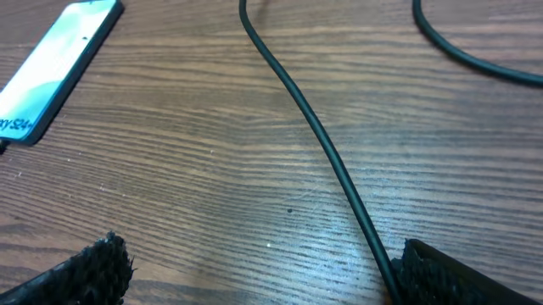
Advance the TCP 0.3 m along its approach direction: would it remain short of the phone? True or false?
false

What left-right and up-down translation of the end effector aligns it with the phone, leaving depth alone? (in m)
left by 0.193 m, up by 0.022 m

